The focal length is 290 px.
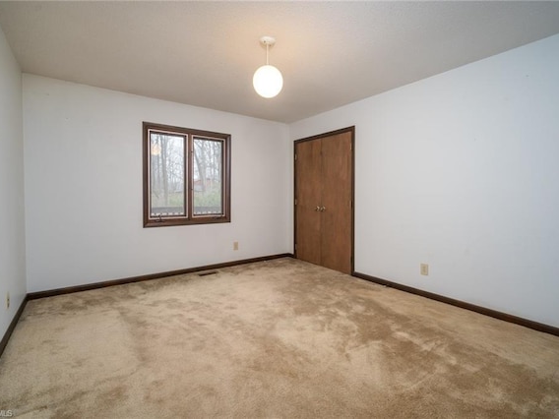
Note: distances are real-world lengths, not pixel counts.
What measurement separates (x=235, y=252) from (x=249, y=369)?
293cm

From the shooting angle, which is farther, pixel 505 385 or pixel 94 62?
pixel 94 62

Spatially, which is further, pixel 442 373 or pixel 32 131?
pixel 32 131

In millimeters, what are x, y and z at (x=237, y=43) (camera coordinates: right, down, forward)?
(-356, -1421, 2512)

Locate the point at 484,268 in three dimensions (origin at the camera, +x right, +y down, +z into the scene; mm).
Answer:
(1993, 568, 2795)

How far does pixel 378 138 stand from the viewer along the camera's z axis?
12.4 ft

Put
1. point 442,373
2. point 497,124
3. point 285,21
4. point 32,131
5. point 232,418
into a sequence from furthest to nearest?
1. point 32,131
2. point 497,124
3. point 285,21
4. point 442,373
5. point 232,418

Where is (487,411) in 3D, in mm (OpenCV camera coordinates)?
(1096, 1064, 1515)

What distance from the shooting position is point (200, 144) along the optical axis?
14.6ft

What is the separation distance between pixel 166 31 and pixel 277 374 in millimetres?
2679

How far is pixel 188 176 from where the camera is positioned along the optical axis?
4.30 m

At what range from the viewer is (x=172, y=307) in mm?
2990

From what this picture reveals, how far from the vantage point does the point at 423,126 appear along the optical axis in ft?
10.8

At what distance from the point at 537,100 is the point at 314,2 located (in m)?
2.07

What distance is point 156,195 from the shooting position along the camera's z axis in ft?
13.4

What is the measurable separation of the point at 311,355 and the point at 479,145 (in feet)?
8.24

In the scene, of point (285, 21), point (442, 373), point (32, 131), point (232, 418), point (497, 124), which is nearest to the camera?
point (232, 418)

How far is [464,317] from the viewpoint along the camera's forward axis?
2703 mm

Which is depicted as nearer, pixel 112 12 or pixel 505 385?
pixel 505 385

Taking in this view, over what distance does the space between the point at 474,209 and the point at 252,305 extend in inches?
95.7

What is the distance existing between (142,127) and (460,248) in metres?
4.07

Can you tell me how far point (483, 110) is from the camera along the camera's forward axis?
109 inches

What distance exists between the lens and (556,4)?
6.45 ft
